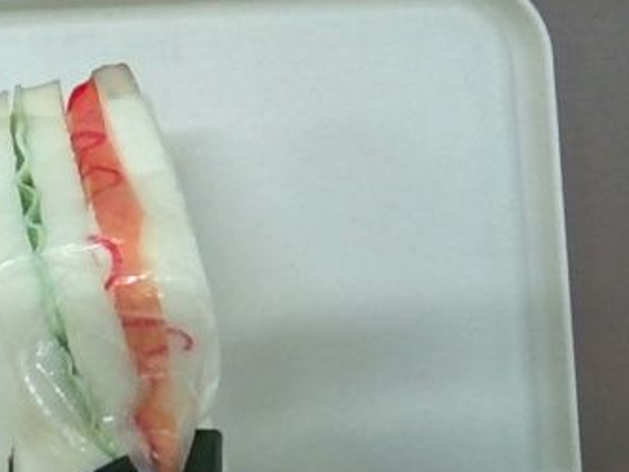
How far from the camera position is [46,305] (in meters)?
0.154

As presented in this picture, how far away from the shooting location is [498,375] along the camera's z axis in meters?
0.310

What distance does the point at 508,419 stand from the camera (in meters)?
0.311

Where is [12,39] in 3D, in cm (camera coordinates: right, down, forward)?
(-10.9, -7.1, 25.4)

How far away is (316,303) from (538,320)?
0.094 metres

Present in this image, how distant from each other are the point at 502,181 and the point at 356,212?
0.063 metres

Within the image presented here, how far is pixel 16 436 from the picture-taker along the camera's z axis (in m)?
0.148

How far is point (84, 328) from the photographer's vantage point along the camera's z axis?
6.00 inches

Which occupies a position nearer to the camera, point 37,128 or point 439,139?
point 37,128

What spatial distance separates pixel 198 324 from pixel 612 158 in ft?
0.747

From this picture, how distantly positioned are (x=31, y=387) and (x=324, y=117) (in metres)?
0.171

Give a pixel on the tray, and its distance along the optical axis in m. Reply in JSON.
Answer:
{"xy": [409, 145], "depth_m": 0.297}

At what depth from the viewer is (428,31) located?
299mm

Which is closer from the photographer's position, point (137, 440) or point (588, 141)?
point (137, 440)

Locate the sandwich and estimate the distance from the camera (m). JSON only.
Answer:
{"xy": [84, 273], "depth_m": 0.158}

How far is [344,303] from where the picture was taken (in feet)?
0.955

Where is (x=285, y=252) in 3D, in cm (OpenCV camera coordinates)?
(-1.2, 0.6, 28.4)

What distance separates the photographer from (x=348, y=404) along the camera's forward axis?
0.292 meters
